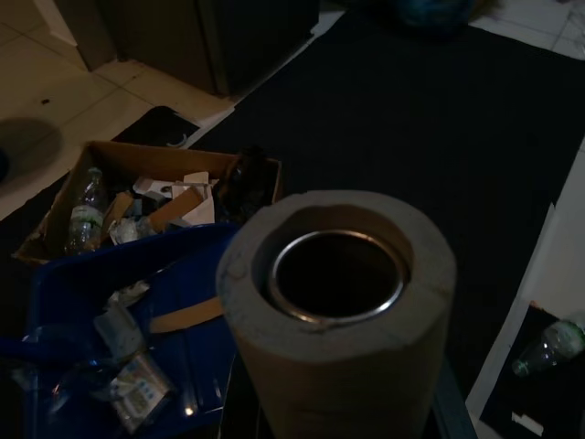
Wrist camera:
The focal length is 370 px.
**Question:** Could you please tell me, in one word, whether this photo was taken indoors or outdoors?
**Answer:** Indoors

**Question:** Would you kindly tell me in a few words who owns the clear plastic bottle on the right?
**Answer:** Sorry, the photo can't show that.

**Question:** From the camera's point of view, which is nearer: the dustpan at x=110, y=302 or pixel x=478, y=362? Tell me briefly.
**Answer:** The dustpan at x=110, y=302 is closer to the camera.

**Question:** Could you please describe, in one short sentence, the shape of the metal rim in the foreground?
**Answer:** The metal rim is round, like a ring.

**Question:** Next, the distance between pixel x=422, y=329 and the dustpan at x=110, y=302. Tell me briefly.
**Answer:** Best guess: 0.635 metres.

